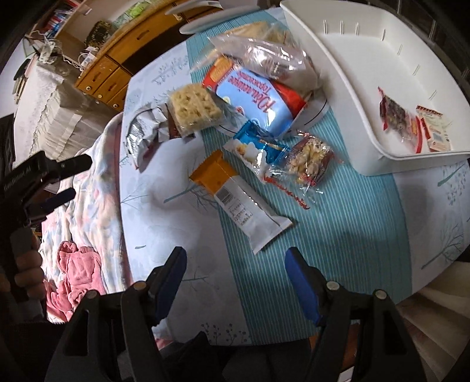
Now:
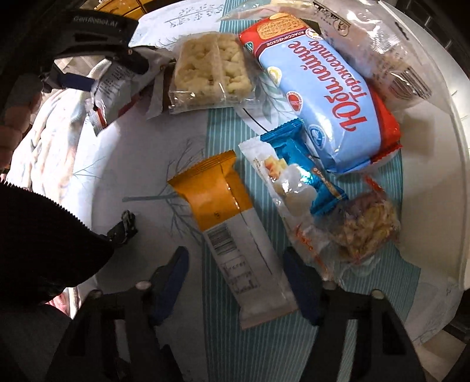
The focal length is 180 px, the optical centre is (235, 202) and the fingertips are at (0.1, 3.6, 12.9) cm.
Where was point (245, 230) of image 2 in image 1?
[235, 186]
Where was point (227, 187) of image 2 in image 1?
[220, 167]
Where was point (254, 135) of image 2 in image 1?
[230, 137]
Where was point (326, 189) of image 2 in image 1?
[270, 148]
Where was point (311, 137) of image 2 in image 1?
[257, 126]
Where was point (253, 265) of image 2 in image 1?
[245, 204]
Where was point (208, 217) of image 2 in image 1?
[215, 186]
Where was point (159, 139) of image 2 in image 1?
[177, 156]
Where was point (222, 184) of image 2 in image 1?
[217, 167]
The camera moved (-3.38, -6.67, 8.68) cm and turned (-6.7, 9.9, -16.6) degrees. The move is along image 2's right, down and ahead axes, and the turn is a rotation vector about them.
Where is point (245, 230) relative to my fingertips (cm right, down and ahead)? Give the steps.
Match in image 1: (235, 186)
Lens distortion: small
Corrected for the turn = (235, 186) rotated by (6.7, -9.9, 16.6) degrees = (212, 160)
Parallax in y = 160 - 230 = -70 px
Pixels from centre = 160 - 202 = -42 px
Depth = (focal length · move down - pixels from centre · move ahead) / parallax = (180 · (-6.67) - (-42) · 8.68) / (-70) = (-1200.6 - (-364.56)) / (-70) = -836.04 / (-70) = 11.9 cm
Right of the camera = (x - centre x) · depth / focal length = (245 - 235) · 11.9 / 180 = 0.7 cm
Down from the camera = (y - centre y) · depth / focal length = (230 - 202) · 11.9 / 180 = 1.9 cm
From the fingertips = (right, down, depth) - fingertips = (0.7, 1.9, 11.9) - (0.1, 3.6, 12.9) = (0.6, -1.7, -1.0) cm
Is that point where the fingertips would close? no
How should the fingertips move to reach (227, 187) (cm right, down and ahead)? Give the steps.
Match in image 1: (220, 167)
Lens distortion: small
Corrected for the turn = (220, 167) rotated by (6.7, -9.9, 16.6) degrees = (202, 136)
Parallax in y = 136 - 187 = -51 px
Pixels from centre = 136 - 202 = -66 px
Depth = (focal length · move down - pixels from centre · move ahead) / parallax = (180 · (-6.67) - (-66) · 8.68) / (-51) = (-1200.6 - (-572.88)) / (-51) = -627.72 / (-51) = 12.3 cm
Right of the camera = (x - centre x) · depth / focal length = (227 - 235) · 12.3 / 180 = -0.5 cm
Down from the camera = (y - centre y) · depth / focal length = (187 - 202) · 12.3 / 180 = -1.0 cm
From the fingertips = (right, down, depth) - fingertips = (-0.5, -1.0, 12.3) - (0.1, 3.6, 12.9) = (-0.6, -4.6, -0.6) cm
Is that point where the fingertips would close? no
